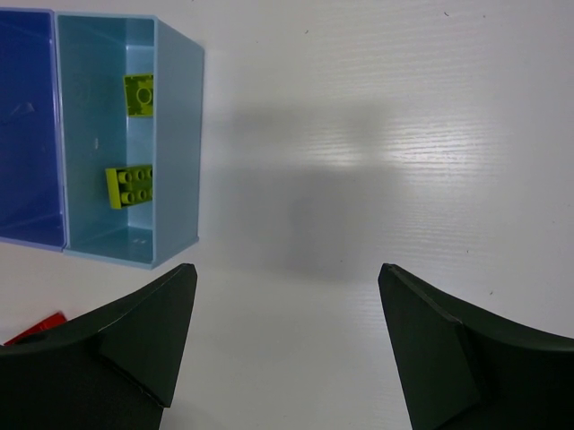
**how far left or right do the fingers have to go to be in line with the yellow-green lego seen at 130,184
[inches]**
left: 5.0

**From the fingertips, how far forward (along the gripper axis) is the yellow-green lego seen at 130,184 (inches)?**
4.9

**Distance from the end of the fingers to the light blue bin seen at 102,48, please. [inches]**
9.5

